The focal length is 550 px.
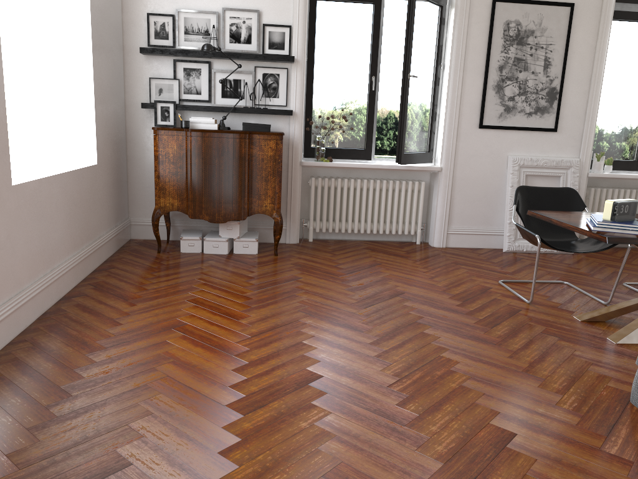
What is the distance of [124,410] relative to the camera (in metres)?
2.51

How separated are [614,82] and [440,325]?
4.36m

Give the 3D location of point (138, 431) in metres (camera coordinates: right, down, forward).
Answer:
(-0.77, 0.76, 2.35)

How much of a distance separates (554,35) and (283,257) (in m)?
3.72

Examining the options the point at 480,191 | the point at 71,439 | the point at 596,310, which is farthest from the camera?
the point at 480,191

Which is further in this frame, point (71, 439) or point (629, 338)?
point (629, 338)

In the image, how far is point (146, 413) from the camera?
249 centimetres

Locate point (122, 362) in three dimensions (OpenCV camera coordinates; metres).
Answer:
(-1.07, 0.60, 3.00)

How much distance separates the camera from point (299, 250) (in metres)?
5.81

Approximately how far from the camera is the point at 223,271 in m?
4.87

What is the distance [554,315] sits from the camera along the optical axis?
4.12 meters

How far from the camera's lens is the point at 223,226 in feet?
18.0

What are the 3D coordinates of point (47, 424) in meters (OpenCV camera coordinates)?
(-1.17, 0.74, 2.37)

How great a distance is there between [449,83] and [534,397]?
13.1 ft

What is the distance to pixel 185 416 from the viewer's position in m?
2.49

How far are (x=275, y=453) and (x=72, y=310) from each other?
2.17 metres

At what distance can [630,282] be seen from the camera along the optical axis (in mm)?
5064

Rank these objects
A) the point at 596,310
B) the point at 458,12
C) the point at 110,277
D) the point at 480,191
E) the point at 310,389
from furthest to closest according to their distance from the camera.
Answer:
the point at 480,191, the point at 458,12, the point at 110,277, the point at 596,310, the point at 310,389

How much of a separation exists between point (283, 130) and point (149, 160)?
144 centimetres

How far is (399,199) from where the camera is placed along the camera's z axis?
6.38 metres

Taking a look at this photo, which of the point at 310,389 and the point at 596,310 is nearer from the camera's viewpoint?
the point at 310,389

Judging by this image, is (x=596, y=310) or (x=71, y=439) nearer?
(x=71, y=439)

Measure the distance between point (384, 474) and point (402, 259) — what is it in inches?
143
